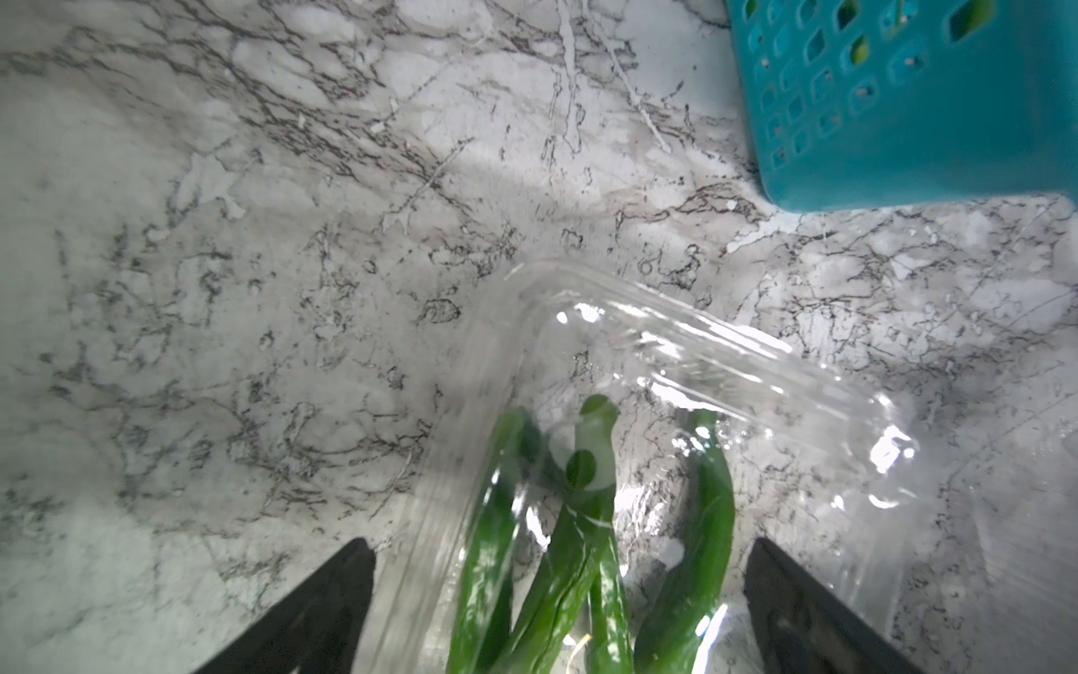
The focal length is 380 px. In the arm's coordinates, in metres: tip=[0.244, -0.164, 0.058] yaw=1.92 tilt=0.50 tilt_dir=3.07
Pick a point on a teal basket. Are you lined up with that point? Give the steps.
Teal basket: pixel (907, 101)
Going straight down, the gripper lands at: (520, 481)
Offset right in the picture: about 0.090 m
Offset up in the picture: about 0.109 m
Picture right, in the arm's axes = (cos(yaw), sin(yaw)) = (cos(1.92), sin(1.92)) = (-0.342, 0.940)
Picture up, in the arm's axes = (-sin(yaw), cos(yaw)) = (-0.940, -0.342)
Move = offset right * picture right + offset up * picture up = 0.090 * (-0.342, 0.940) + 0.109 * (-0.940, -0.342) = (-0.133, 0.047) m
Target = tip + move = (0.244, -0.164) + (-0.133, 0.047) = (0.111, -0.117) m
Distance to move = sqrt((-0.133)^2 + 0.047^2) = 0.141 m
Lined up (within 0.02 m)? 0.141 >= 0.02, so no
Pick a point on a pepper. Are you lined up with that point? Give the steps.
Pepper: pixel (690, 595)
Going straight down, the gripper lands at: (520, 481)
Offset right in the picture: about 0.062 m
Offset up in the picture: about -0.038 m
Picture right, in the arm's axes = (cos(yaw), sin(yaw)) = (cos(1.92), sin(1.92)) = (-0.342, 0.940)
Picture up, in the arm's axes = (-sin(yaw), cos(yaw)) = (-0.940, -0.342)
Move = offset right * picture right + offset up * picture up = 0.062 * (-0.342, 0.940) + (-0.038) * (-0.940, -0.342) = (0.015, 0.071) m
Target = tip + move = (0.244, -0.164) + (0.015, 0.071) = (0.259, -0.093) m
Distance to move = sqrt(0.015^2 + 0.071^2) = 0.073 m
Lined up (within 0.02 m)? 0.073 >= 0.02, so no
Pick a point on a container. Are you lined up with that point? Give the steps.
Container: pixel (574, 333)
Going straight down, the gripper lands at: (520, 481)
Offset right in the picture: about 0.021 m
Offset up in the picture: about 0.053 m
Picture right, in the arm's axes = (cos(yaw), sin(yaw)) = (cos(1.92), sin(1.92)) = (-0.342, 0.940)
Picture up, in the arm's axes = (-sin(yaw), cos(yaw)) = (-0.940, -0.342)
Move = offset right * picture right + offset up * picture up = 0.021 * (-0.342, 0.940) + 0.053 * (-0.940, -0.342) = (-0.057, 0.002) m
Target = tip + move = (0.244, -0.164) + (-0.057, 0.002) = (0.187, -0.162) m
Distance to move = sqrt((-0.057)^2 + 0.002^2) = 0.057 m
Lined up (within 0.02 m)? 0.057 >= 0.02, so no
